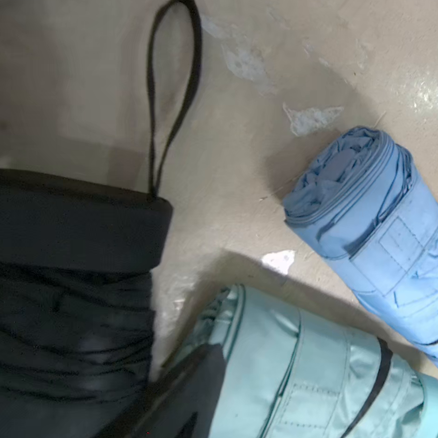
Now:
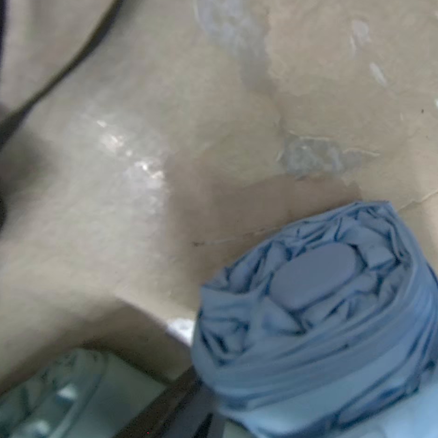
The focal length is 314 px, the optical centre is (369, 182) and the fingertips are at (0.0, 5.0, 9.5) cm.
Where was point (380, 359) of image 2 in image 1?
[383, 175]
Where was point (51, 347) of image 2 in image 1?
[200, 301]
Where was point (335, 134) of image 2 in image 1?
[315, 103]
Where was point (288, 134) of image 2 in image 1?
[291, 112]
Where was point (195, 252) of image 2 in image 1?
[264, 204]
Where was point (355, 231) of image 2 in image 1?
[347, 142]
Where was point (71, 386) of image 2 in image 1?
[232, 293]
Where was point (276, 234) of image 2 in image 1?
[306, 170]
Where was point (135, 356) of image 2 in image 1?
[252, 285]
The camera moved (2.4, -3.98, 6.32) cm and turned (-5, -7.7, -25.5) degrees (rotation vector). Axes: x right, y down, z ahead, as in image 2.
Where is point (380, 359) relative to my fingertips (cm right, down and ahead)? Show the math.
In image 1: (383, 175)
Lens distortion: small
With the camera's turn undone = (383, 175) rotated by (5, 7.7, 25.5) degrees = (432, 164)
Disparity in y = 164 - 359 = -195 px
Pixels from centre = 164 - 182 = -18 px
Depth = (focal length * move down - pixels from centre * move ahead) / disparity = (314 * (-3.98) - (-18) * 6.32) / (-195) = (-1249.72 - (-113.76)) / (-195) = -1135.96 / (-195) = 5.8 cm
Right of the camera ~ 0.2 cm
Down from the camera ~ 3.1 cm
Offset = (right, down, depth) - fingertips = (0.2, 3.1, 5.8) - (0.0, 5.0, 9.5) = (0.2, -1.9, -3.7) cm
If I closed now, would that point be between the fingertips? no
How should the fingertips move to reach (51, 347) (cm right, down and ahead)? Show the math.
In image 1: (200, 301)
Lens distortion: small
With the camera's turn undone = (200, 301) rotated by (5, 7.7, 25.5) degrees = (227, 197)
Disparity in x = 227 - 51 = 176 px
Pixels from centre = 227 - 369 = -142 px
Depth = (focal length * move right - pixels from centre * move ahead) / disparity = (314 * 2.4 - (-142) * 6.32) / 176 = (753.6 - (-897.44)) / 176 = 1651.04 / 176 = 9.4 cm
Right of the camera ~ -9.5 cm
Down from the camera ~ 4.7 cm
Offset = (right, down, depth) - fingertips = (-9.5, 4.7, 9.4) - (0.0, 5.0, 9.5) = (-9.5, -0.3, -0.1) cm
If I closed now, would that point be between the fingertips? no
